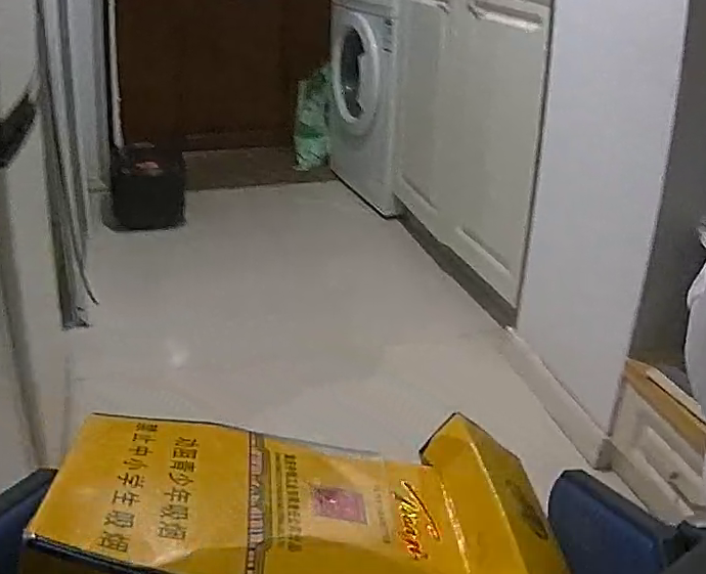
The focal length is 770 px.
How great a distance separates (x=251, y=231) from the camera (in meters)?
2.505

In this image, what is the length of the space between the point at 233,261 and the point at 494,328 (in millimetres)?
816

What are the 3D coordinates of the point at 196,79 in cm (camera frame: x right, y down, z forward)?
(-63.1, -85.1, 300.8)

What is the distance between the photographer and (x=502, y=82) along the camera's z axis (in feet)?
5.798

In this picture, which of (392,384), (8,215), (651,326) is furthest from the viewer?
(392,384)

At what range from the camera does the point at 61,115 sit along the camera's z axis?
5.415 ft

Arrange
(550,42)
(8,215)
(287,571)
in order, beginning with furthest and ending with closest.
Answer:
(550,42)
(8,215)
(287,571)

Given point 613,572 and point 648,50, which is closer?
point 613,572

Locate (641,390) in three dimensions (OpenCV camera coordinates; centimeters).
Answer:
(52.9, 18.7, 132.7)

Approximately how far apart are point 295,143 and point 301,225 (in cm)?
79.0

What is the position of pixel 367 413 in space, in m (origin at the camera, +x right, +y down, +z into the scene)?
(0.032, 0.270, 1.616)

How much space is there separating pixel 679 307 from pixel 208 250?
1495 mm

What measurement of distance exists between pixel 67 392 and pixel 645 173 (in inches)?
48.65

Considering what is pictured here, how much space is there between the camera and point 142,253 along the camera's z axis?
7.626ft

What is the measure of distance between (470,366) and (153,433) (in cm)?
171.2

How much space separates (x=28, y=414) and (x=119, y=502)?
1.191 meters

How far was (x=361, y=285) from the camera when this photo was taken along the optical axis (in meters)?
2.183

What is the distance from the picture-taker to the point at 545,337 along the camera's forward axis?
5.441 ft

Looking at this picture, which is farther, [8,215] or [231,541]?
[8,215]

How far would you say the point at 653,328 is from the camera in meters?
1.337

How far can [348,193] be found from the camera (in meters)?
2.874

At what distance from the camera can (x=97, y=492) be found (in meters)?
0.114

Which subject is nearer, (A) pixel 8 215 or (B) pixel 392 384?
(A) pixel 8 215
